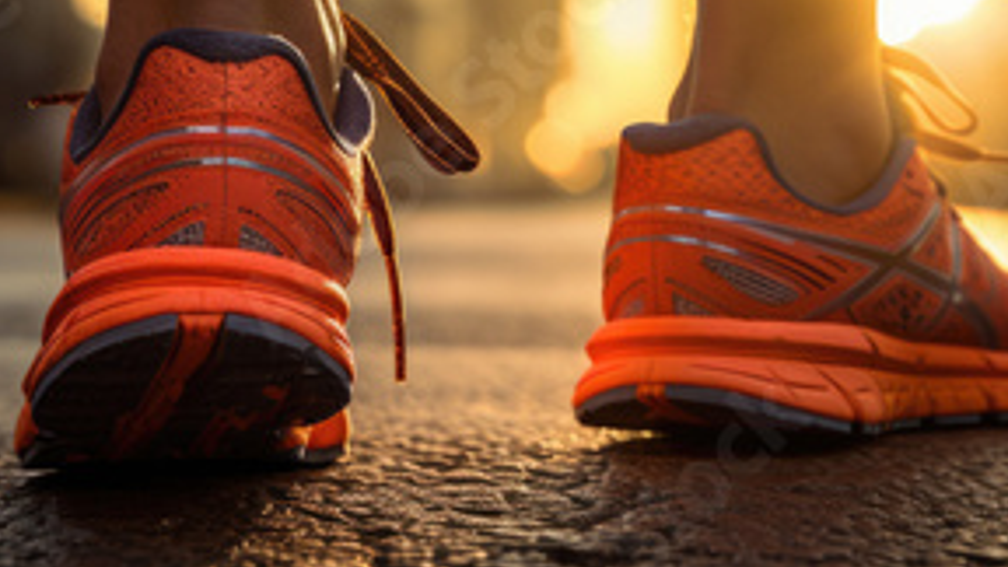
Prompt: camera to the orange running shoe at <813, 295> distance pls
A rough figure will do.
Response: 68 centimeters.

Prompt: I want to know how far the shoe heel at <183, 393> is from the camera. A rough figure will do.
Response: 58 centimeters.

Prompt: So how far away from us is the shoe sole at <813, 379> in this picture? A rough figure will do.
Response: 67 centimeters.

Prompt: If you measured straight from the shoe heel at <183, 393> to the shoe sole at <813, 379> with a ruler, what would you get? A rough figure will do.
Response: 20 centimeters.

